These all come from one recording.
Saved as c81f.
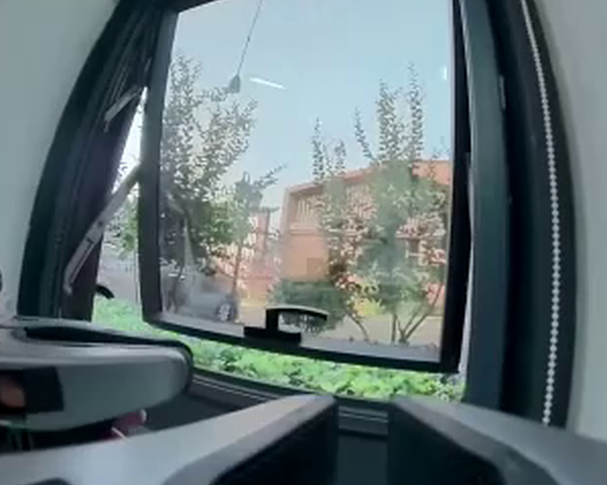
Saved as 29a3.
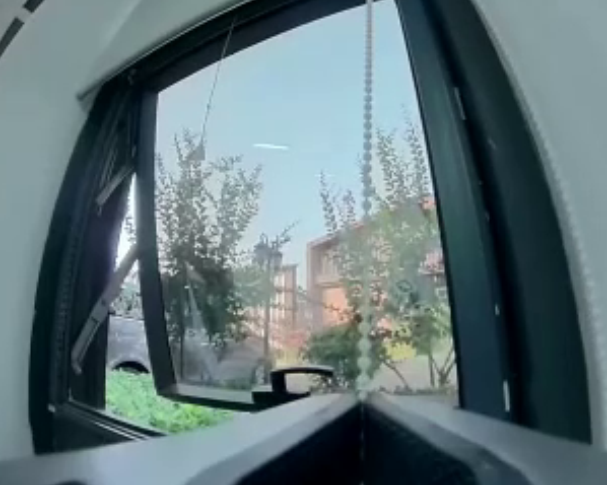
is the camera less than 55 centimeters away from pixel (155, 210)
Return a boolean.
False
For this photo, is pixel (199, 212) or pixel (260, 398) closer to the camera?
pixel (260, 398)
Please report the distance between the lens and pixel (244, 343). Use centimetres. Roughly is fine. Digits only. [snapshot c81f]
59
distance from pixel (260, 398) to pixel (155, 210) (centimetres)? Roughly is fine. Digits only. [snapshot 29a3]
47
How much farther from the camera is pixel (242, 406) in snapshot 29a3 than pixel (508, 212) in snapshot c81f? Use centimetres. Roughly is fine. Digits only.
31
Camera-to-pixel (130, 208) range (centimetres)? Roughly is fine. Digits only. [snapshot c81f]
66
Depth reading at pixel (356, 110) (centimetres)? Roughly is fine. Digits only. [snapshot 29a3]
50
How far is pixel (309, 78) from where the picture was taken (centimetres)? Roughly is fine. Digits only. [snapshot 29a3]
55
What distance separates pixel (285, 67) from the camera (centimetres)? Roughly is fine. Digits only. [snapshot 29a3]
58
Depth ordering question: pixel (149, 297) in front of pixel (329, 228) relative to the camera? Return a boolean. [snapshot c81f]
False
